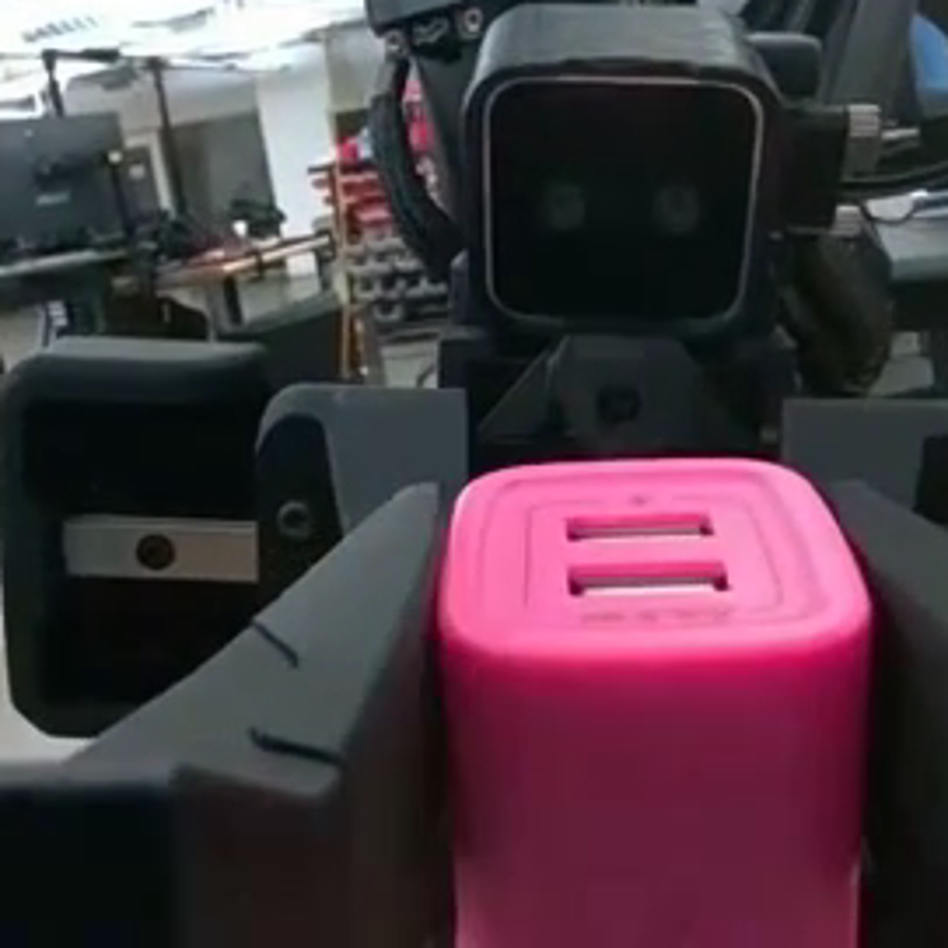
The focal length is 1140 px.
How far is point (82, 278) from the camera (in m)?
3.861
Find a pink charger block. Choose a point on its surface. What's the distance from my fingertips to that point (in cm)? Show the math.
Where the fingertips would meet: pixel (646, 526), depth ≈ 11.0 cm
Pink charger block: pixel (652, 592), depth ≈ 7.8 cm
Ahead = object depth - fingertip depth = 7.8 - 11.0 = -3.2 cm
Right of the fingertips ≈ -0.2 cm
Down from the fingertips ≈ -0.1 cm
Distance = sqrt(ahead^2 + right^2 + down^2) = sqrt((-3.2)^2 + (-0.2)^2 + (-0.1)^2) = 3.2 cm
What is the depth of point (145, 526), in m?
0.170
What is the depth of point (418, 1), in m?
0.246
